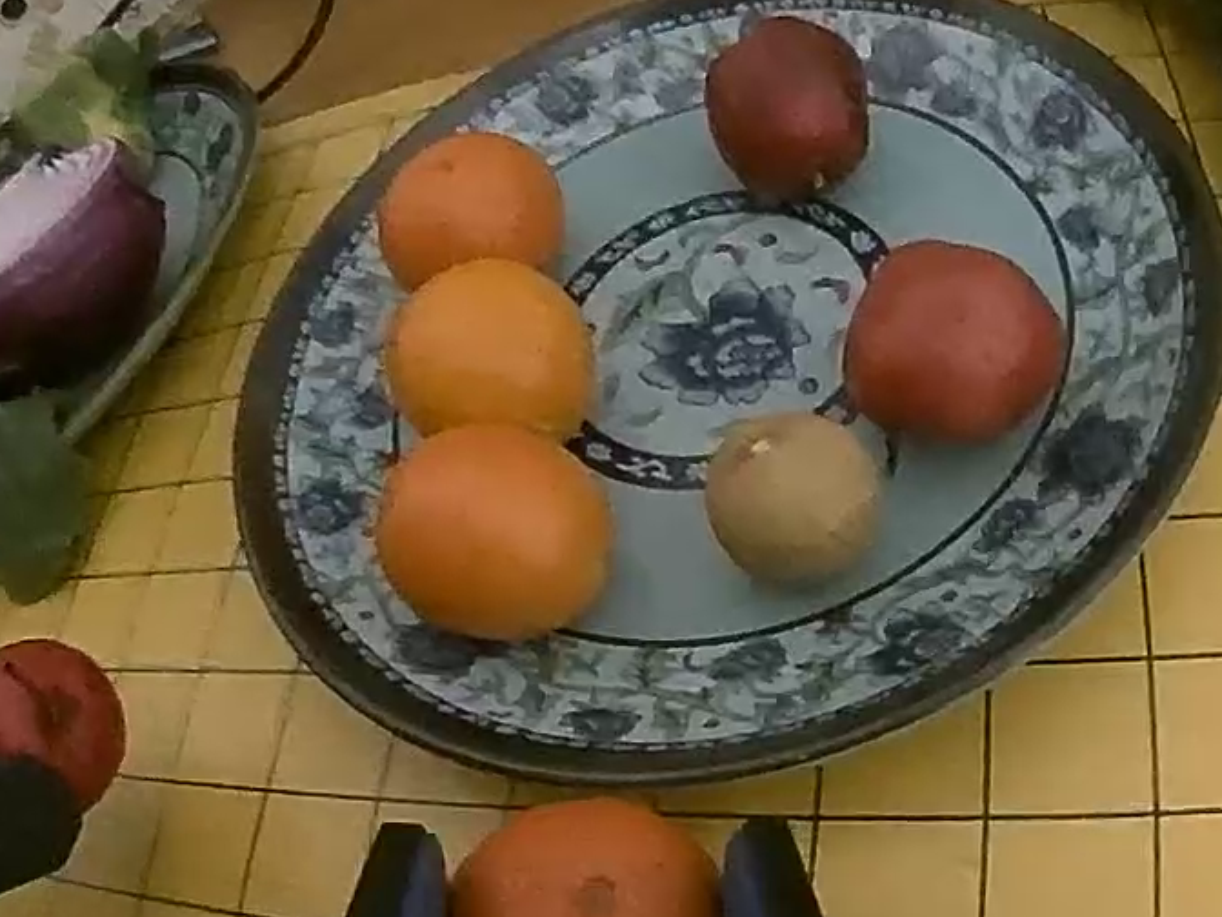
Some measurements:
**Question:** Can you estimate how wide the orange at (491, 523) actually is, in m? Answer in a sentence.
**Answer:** A grasp on the orange at (491, 523) requires a jaw opening of about 0.034 meters.

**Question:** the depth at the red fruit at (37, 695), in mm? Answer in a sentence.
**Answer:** The estimated depth of the red fruit at (37, 695) from the camera is 161 millimeters.

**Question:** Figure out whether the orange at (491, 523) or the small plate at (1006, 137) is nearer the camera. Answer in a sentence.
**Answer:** Weighing the small plate at (1006, 137) against the orange at (491, 523) for camera distance, the nearer is the orange.

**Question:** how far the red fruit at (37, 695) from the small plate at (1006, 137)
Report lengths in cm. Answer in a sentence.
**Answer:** The distance of the red fruit at (37, 695) from the small plate at (1006, 137) is about 19.3 centimeters.

